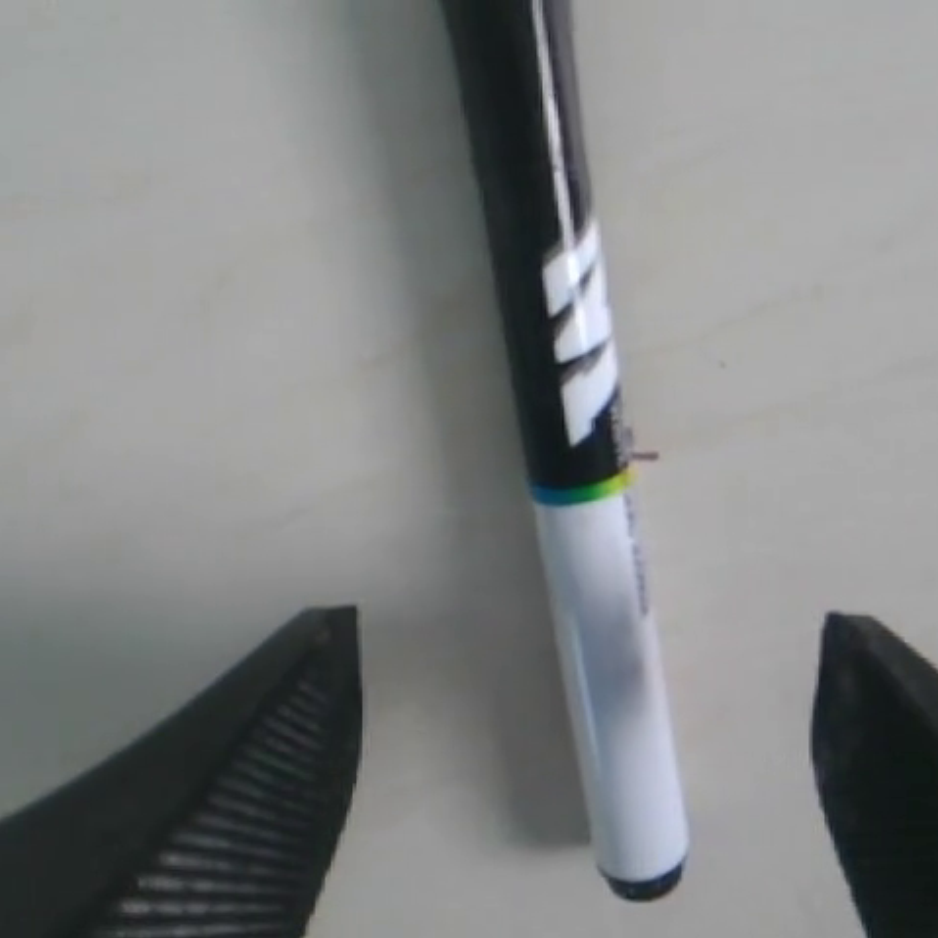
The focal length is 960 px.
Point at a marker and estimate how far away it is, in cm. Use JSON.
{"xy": [510, 44], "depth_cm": 11.6}
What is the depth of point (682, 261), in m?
0.137
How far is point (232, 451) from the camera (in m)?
0.146
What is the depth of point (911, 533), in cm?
15.0
